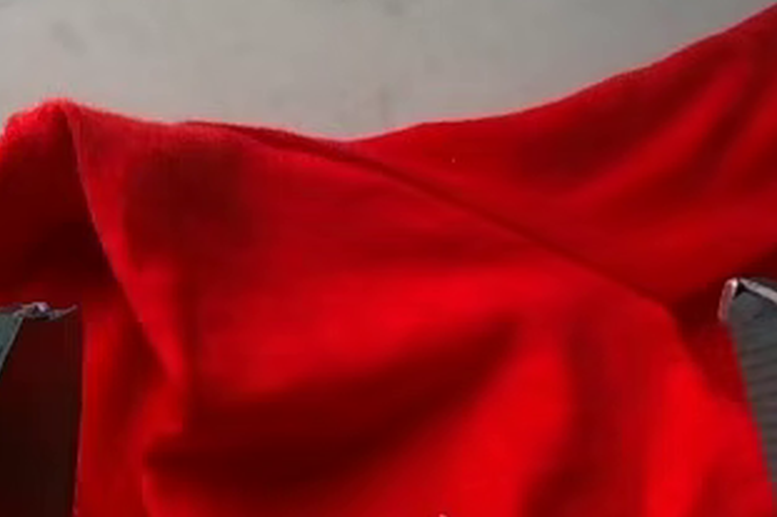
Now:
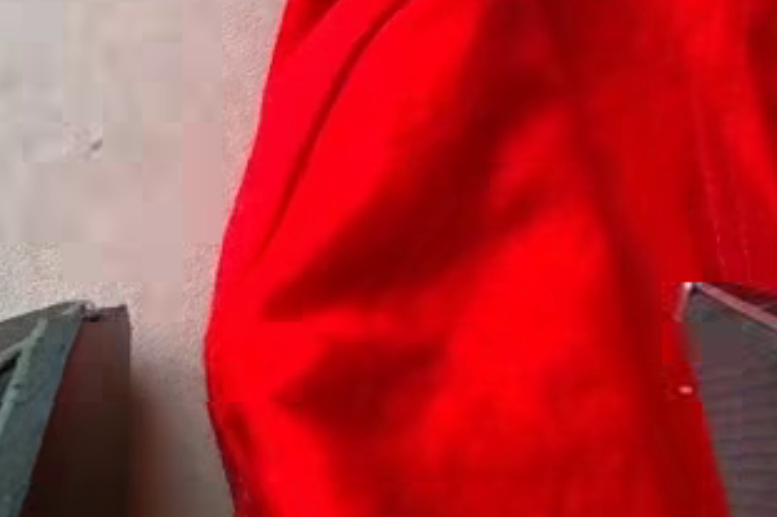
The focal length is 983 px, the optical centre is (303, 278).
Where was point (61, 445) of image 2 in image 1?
on the gripper
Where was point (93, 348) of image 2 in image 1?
on the gripper
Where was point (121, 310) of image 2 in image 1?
on the gripper
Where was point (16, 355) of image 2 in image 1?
on the gripper
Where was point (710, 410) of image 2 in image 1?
on the gripper
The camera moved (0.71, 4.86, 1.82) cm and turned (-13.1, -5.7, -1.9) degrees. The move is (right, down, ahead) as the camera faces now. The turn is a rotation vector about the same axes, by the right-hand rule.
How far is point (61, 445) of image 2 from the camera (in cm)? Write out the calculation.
Match in image 1: it moves with the camera, so can't triangulate
Estimated depth: about 7.3 cm
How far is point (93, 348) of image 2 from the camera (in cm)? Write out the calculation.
Match in image 1: it moves with the camera, so can't triangulate
Estimated depth: about 8.1 cm
